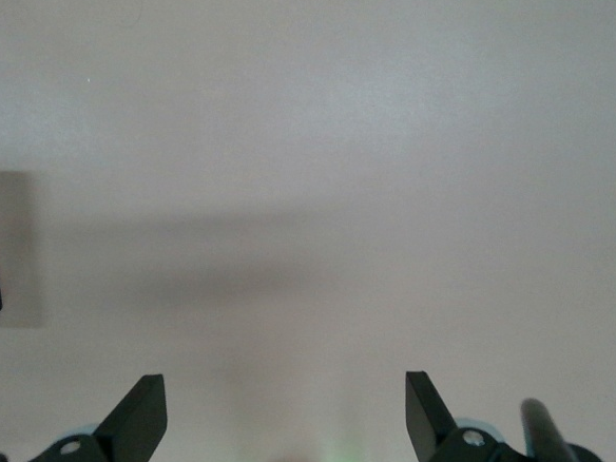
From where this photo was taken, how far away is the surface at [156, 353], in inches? Approx. 26.4 inches.
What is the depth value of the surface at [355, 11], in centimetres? Approx. 56.2 centimetres.
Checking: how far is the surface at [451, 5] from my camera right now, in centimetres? Approx. 55.7 centimetres.
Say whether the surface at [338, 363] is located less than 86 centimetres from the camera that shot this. Yes.
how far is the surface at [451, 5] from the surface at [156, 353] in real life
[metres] Approx. 0.690 metres.
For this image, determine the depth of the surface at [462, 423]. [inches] Approx. 26.7 inches.
